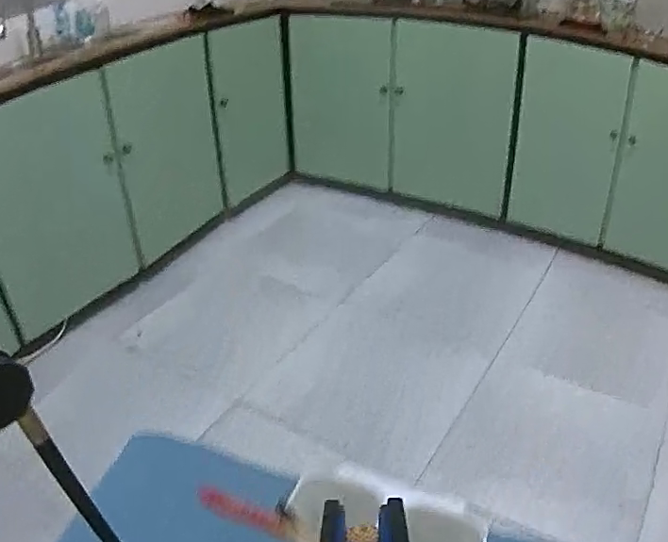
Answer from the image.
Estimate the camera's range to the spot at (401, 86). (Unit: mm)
Its depth is about 2050 millimeters.

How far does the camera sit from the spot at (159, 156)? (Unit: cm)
Maybe 182.7 centimeters.

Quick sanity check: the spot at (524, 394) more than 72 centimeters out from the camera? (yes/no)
yes

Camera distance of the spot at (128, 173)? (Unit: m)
Looks like 1.734 meters.

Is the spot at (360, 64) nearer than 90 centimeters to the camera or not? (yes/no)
no

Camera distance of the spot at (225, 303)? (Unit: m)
I'd estimate 1.776 meters.

